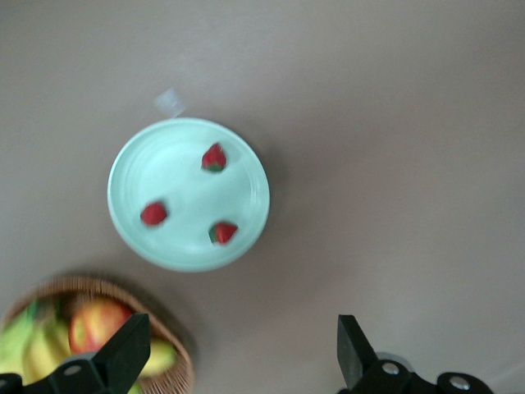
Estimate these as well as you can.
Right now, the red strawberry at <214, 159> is 25.2 cm from the gripper tips.
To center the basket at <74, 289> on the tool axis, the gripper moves 23.8 cm left and 7.5 cm down.
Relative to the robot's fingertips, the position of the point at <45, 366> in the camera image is lower.
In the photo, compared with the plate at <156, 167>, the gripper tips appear lower.
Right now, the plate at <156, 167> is 28.6 cm from the gripper tips.
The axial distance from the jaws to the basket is 24.0 cm.
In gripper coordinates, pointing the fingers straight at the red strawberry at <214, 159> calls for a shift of 5.1 cm left and 9.2 cm up.
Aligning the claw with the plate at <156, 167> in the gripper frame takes 12.7 cm left and 8.2 cm up.
